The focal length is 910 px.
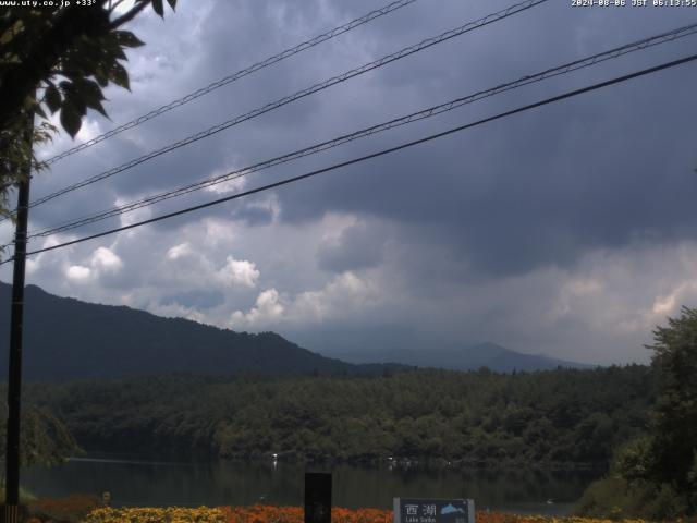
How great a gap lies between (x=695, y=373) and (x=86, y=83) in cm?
2603

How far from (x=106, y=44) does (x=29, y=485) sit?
51.2 meters

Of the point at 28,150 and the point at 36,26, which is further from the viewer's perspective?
the point at 28,150

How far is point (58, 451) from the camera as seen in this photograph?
22312mm

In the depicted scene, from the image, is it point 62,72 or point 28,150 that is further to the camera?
point 28,150

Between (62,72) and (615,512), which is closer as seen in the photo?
(62,72)

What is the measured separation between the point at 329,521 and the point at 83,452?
44.4ft

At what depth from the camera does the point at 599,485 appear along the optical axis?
29938 mm

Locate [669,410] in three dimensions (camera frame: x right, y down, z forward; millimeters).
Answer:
(9424, 4368, 26656)

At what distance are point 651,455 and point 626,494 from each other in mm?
1559

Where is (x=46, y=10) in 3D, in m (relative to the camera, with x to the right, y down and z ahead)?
(-1.39, -1.16, 4.18)

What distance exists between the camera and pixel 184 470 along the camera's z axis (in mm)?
78562

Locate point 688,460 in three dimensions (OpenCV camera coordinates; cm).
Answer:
(957, 559, 2550)

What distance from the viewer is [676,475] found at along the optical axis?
83.8 feet

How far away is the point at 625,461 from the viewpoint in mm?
27312

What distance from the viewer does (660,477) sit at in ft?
84.6

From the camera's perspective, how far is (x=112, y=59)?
4.25 meters

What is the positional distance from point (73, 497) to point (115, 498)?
2314 cm

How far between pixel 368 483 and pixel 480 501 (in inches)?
732

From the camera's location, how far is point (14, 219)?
45.9 ft

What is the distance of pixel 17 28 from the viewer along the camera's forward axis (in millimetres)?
4641

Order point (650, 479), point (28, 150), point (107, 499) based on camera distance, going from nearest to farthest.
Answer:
point (28, 150)
point (107, 499)
point (650, 479)

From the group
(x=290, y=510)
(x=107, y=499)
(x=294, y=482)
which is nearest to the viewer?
(x=290, y=510)
